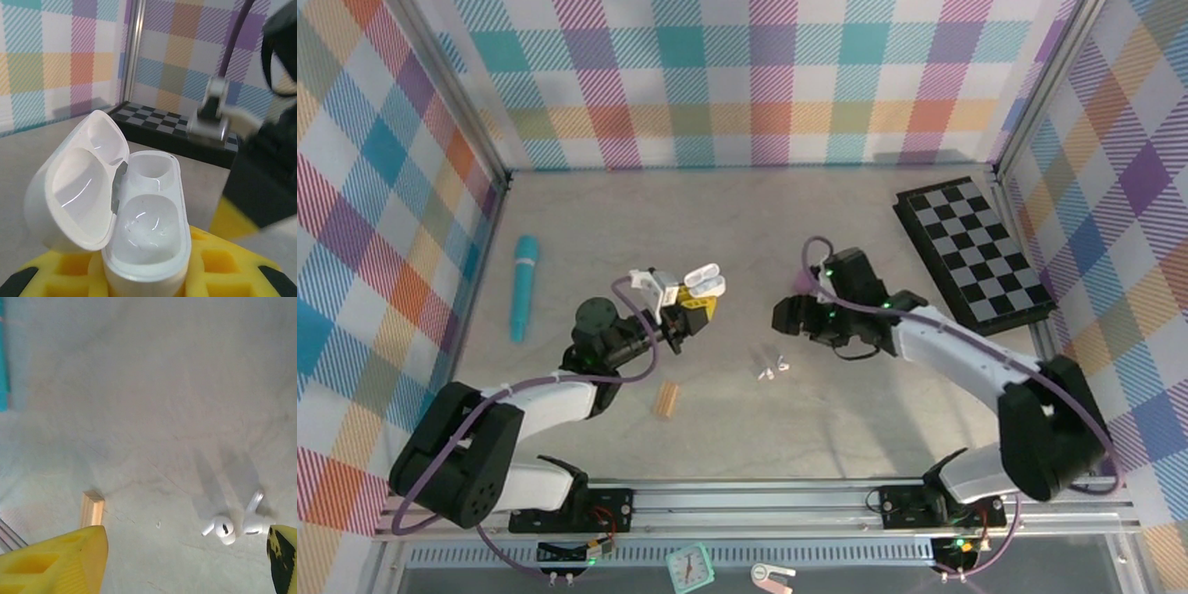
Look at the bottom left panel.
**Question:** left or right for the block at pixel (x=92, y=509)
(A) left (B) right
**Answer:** A

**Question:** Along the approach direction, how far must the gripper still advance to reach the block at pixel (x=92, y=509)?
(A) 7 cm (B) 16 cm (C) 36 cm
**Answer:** B

